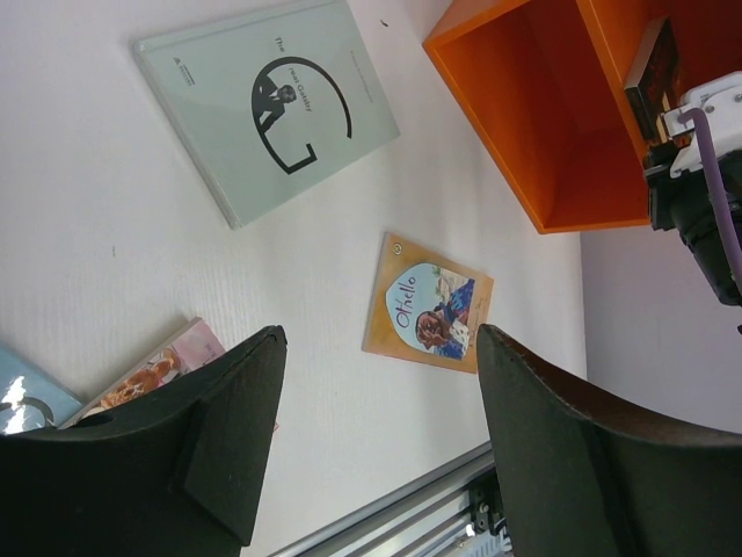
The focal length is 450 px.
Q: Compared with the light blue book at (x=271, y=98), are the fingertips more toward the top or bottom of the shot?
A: The fingertips are closer to the bottom edge than the light blue book at (x=271, y=98).
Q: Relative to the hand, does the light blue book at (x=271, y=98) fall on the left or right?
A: Confirmed: left.
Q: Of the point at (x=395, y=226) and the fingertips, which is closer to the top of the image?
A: The point at (x=395, y=226) is closer to the top edge than the fingertips.
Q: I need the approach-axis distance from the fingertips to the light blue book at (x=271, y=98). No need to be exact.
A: Roughly 29cm ahead of the tips.
